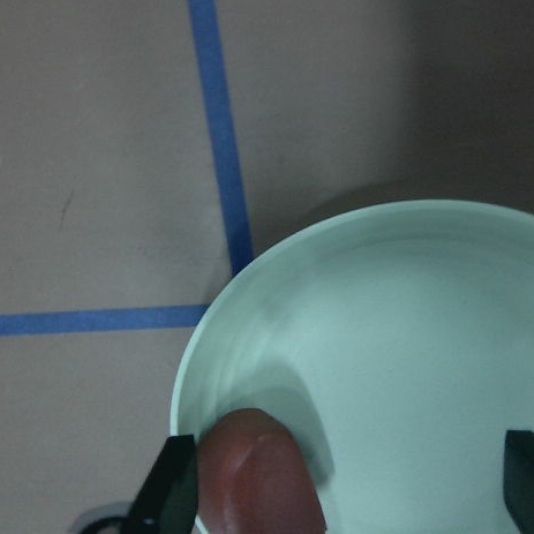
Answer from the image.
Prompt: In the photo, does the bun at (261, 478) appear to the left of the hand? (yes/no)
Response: yes

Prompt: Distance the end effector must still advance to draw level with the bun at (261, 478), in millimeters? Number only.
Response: 20

